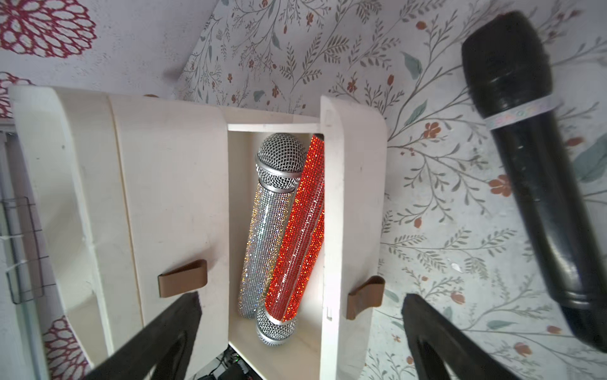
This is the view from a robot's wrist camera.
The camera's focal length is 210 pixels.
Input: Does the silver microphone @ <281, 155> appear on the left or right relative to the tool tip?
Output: Left.
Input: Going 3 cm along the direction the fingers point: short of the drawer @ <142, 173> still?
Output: Yes.
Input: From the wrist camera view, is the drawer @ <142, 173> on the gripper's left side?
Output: Yes.
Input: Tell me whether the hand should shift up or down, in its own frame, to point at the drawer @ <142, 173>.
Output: Up.
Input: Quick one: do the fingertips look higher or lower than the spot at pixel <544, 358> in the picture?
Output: Higher.
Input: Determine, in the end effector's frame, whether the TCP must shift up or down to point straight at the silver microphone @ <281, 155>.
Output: Up.
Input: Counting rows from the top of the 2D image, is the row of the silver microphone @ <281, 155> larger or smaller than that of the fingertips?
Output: Smaller.
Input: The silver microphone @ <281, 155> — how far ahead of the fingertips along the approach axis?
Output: Approximately 0.121 m.
